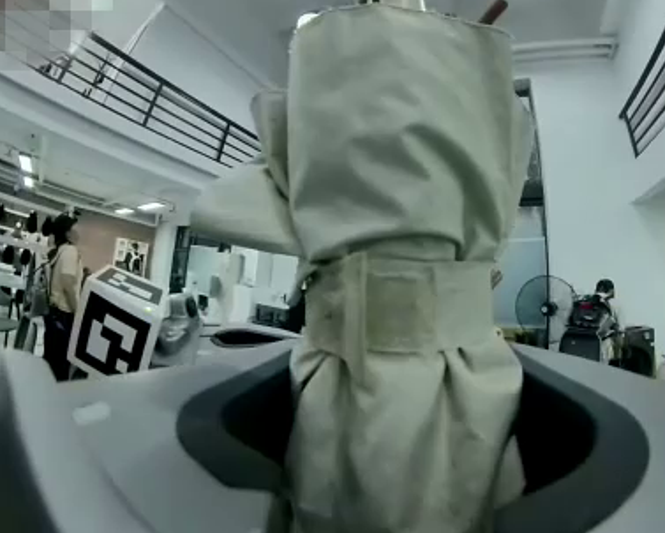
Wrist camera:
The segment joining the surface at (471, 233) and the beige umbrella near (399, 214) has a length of 0.03 m.
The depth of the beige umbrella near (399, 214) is 0.08 m.
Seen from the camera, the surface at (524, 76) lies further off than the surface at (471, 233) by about 2.53 m.
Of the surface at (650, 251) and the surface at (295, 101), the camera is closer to the surface at (295, 101).
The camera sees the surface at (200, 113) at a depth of 3.71 m.
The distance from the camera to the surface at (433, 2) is 2.43 m.
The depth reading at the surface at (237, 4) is 3.14 m.
